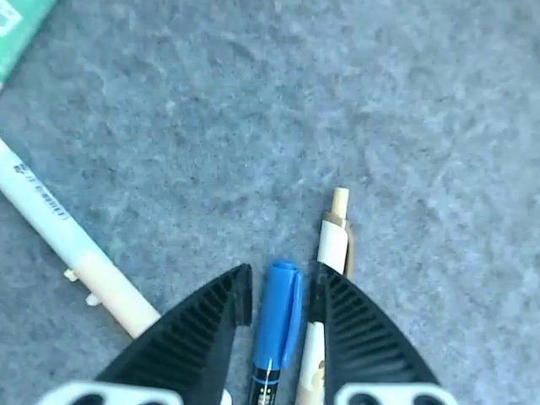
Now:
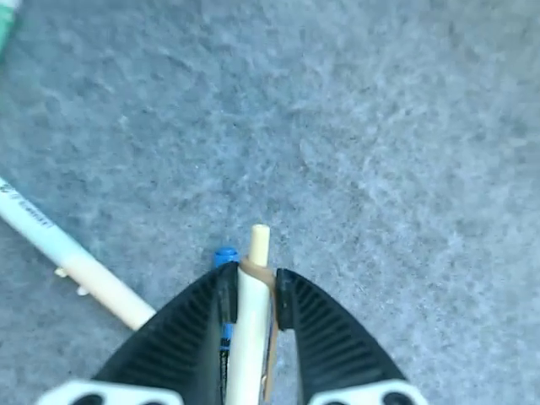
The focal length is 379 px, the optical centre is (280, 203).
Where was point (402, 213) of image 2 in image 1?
[473, 240]
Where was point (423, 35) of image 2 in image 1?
[506, 49]
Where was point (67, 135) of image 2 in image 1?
[103, 117]
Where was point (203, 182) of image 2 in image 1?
[252, 184]
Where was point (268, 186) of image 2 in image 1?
[325, 195]
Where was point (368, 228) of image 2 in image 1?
[433, 254]
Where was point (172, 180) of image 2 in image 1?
[216, 179]
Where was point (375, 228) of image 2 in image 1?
[441, 254]
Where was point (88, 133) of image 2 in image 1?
[127, 116]
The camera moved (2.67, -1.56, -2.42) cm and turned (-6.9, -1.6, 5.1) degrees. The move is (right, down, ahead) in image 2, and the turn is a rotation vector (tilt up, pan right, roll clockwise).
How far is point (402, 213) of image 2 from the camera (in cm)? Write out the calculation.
Same point in image 1: (473, 240)
Lens distortion: small
With the camera's turn undone = (473, 240) rotated by (6.9, 1.6, -5.1) degrees = (487, 177)
Parallax in x = 487 - 402 = 85 px
Pixels from centre = 487 - 280 = 207 px
Depth = (focal length * move right - pixels from centre * move ahead) / parallax = (379 * 2.67 - 207 * (-2.42)) / 85 = (1011.93 - (-500.94)) / 85 = 1512.87 / 85 = 17.8 cm
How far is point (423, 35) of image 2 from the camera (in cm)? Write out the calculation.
Same point in image 1: (506, 49)
Lens distortion: small
With the camera's turn undone = (506, 49) rotated by (6.9, 1.6, -5.1) degrees = (518, -33)
Parallax in x = 518 - 423 = 95 px
Pixels from centre = 518 - 280 = 238 px
Depth = (focal length * move right - pixels from centre * move ahead) / parallax = (379 * 2.67 - 238 * (-2.42)) / 95 = (1011.93 - (-575.96)) / 95 = 1587.89 / 95 = 16.7 cm
